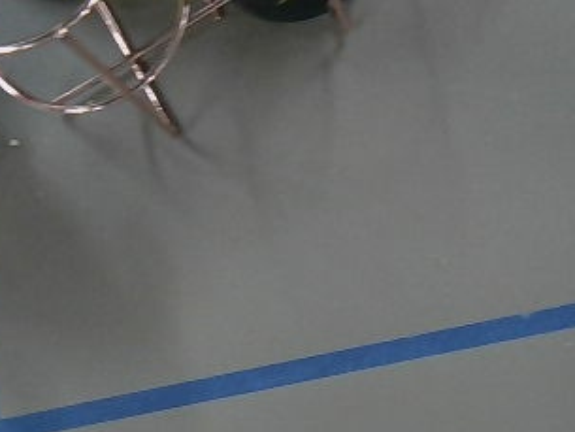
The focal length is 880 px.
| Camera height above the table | 36.1cm |
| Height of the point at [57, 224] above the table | 0.0cm |
